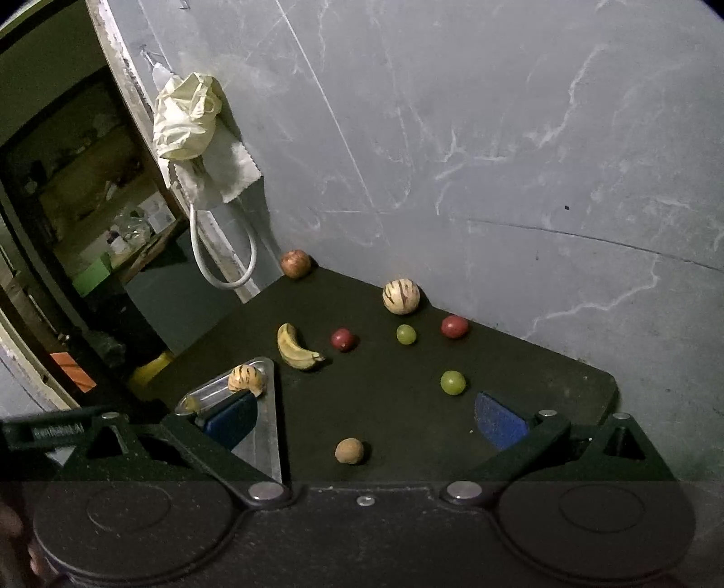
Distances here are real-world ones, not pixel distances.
Q: How far is it from the spot at (265, 441) over to the spot at (603, 305)?
A: 40.6 centimetres
Q: what is the distance from camera to the spot at (202, 89) minus the distance to the spot at (265, 441)
A: 10.4 centimetres
Q: Which one is more distant from the lens: the spot at (277, 101) or the spot at (152, 160)?
A: the spot at (152, 160)
Q: Give an estimate of the distance between the spot at (152, 160) and the spot at (277, 101).
A: 174.8 centimetres
Q: Is the spot at (210, 229) more distant from the camera than 40 centimetres?
A: yep
